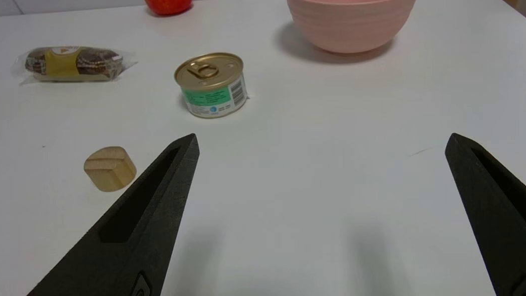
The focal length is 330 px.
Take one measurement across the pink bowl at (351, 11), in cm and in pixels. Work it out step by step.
Physical size ≈ 12.7 cm
Opposite edges: (291, 14), (409, 14)
Size in the image = 409 − 291 = 118 px
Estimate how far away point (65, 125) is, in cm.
32.6
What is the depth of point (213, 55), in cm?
32.6
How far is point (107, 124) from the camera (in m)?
0.323
